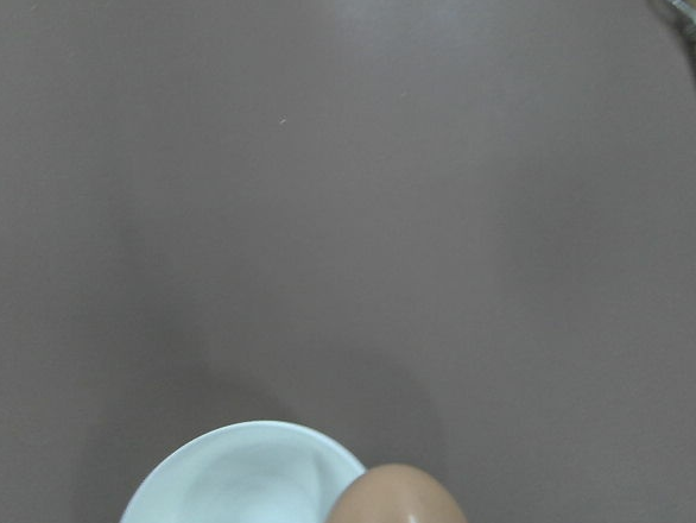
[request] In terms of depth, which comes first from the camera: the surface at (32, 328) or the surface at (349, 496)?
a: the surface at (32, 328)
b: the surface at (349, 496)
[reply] b
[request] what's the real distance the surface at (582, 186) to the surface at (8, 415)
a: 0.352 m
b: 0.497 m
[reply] a
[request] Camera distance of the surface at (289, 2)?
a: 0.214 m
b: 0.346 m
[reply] b
